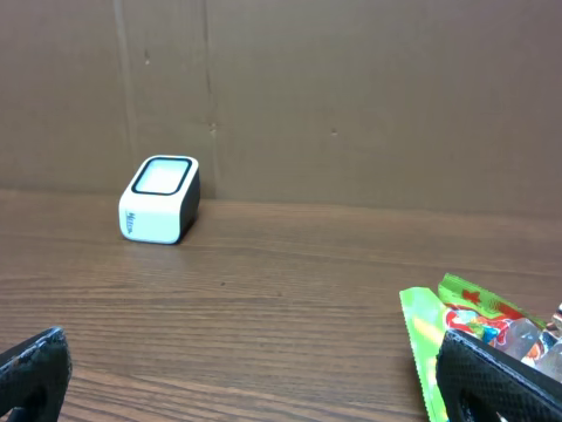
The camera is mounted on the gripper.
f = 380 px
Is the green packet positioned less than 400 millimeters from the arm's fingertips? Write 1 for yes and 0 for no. 1
